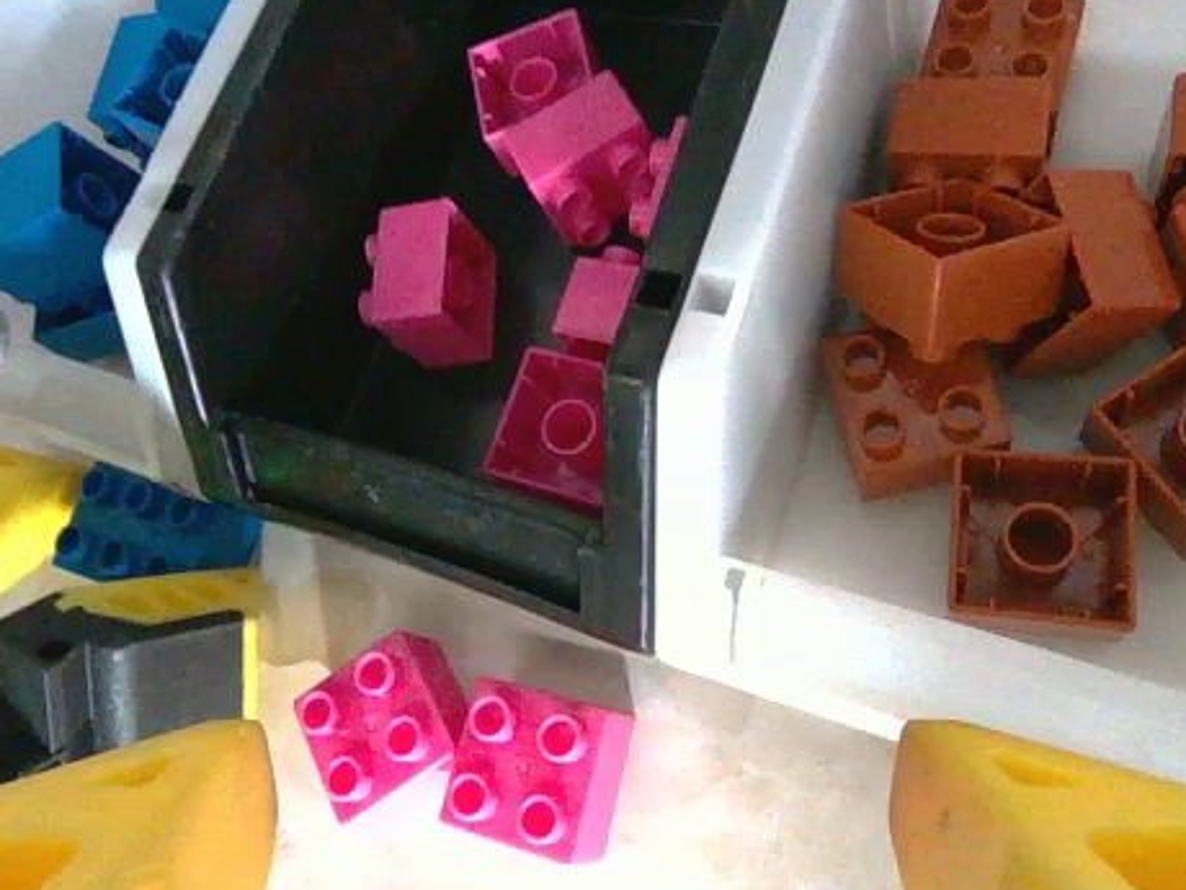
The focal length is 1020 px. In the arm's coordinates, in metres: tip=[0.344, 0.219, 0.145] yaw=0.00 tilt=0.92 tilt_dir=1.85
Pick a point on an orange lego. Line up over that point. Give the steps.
Orange lego: at (906, 411)
Where the gripper would land: (803, 808)
Offset right in the picture ≈ 0.031 m
Offset up in the picture ≈ 0.075 m
Picture right, in the arm's axes = (cos(yaw), sin(yaw)) = (cos(0.00), sin(0.00)) = (1.000, 0.000)
Picture up, in the arm's axes = (-sin(yaw), cos(yaw)) = (0.000, 1.000)
Move = offset right * picture right + offset up * picture up = 0.031 * (1.000, 0.000) + 0.075 * (0.000, 1.000) = (0.031, 0.075) m
Target = tip + move = (0.344, 0.219) + (0.031, 0.075) = (0.375, 0.294) m
Length of the move = sqrt(0.031^2 + 0.075^2) = 0.081 m
Lined up to begin with (within 0.02 m)? 0.081 >= 0.02, so no
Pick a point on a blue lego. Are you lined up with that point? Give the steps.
Blue lego: at (140, 527)
Where the gripper would land: (803, 808)
Offset right in the picture ≈ -0.161 m
Offset up in the picture ≈ 0.070 m
Picture right, in the arm's axes = (cos(yaw), sin(yaw)) = (cos(0.00), sin(0.00)) = (1.000, 0.000)
Picture up, in the arm's axes = (-sin(yaw), cos(yaw)) = (0.000, 1.000)
Move = offset right * picture right + offset up * picture up = -0.161 * (1.000, 0.000) + 0.070 * (0.000, 1.000) = (-0.161, 0.070) m
Target = tip + move = (0.344, 0.219) + (-0.161, 0.070) = (0.183, 0.289) m
Length of the move = sqrt((-0.161)^2 + 0.070^2) = 0.176 m
Lined up (within 0.02 m)? 0.176 >= 0.02, so no
